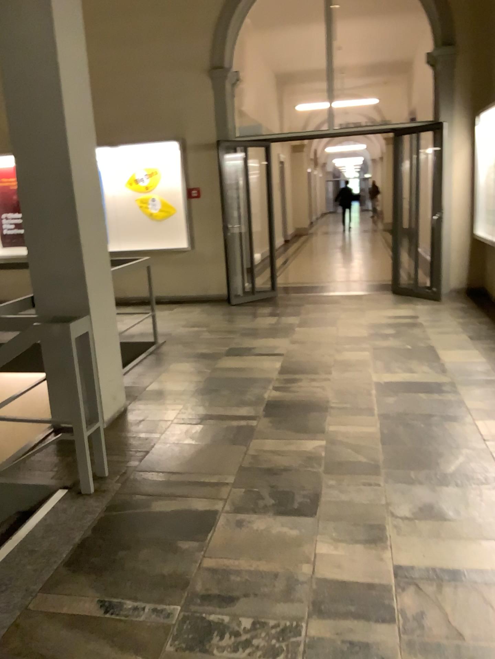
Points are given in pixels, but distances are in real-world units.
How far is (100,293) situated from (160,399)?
3.05 ft

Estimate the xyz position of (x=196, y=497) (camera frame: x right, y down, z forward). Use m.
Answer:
(-0.26, 0.83, 2.75)

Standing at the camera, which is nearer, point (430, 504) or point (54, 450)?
point (430, 504)

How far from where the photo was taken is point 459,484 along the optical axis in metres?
2.73

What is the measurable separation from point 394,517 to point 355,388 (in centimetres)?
167

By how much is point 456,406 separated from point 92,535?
241 centimetres

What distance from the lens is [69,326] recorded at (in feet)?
8.93

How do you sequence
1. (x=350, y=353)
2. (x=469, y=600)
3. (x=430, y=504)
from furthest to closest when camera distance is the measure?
1. (x=350, y=353)
2. (x=430, y=504)
3. (x=469, y=600)

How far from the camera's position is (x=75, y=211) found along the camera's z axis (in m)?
3.36

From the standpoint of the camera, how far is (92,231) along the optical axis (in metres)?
3.64

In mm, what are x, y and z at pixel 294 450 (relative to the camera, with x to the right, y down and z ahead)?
(259, 702, 3180)

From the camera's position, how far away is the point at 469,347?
4.88 meters

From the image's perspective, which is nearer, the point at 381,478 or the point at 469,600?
the point at 469,600

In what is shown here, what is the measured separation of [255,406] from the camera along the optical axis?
3863 mm

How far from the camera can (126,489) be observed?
286 centimetres

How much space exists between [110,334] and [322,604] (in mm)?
2393

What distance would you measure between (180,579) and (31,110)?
2677 millimetres

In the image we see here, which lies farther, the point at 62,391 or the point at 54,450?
the point at 54,450

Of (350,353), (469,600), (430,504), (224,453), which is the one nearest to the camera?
(469,600)

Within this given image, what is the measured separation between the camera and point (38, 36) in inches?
122

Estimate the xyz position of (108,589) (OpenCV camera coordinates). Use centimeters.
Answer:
(-53, 100, 212)

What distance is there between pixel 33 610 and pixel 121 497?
0.78 meters

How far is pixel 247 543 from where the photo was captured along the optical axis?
2355 mm
